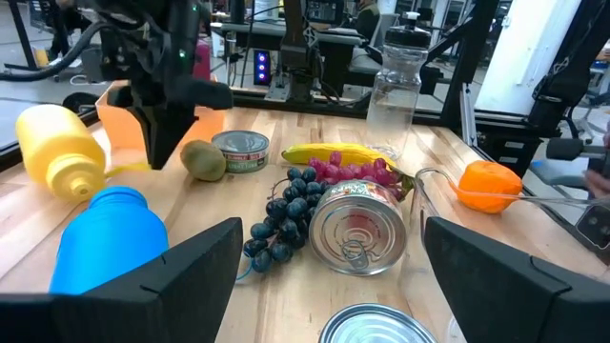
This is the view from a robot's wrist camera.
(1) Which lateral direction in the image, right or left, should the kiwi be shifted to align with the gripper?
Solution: right
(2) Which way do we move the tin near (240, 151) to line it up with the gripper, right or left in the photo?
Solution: right
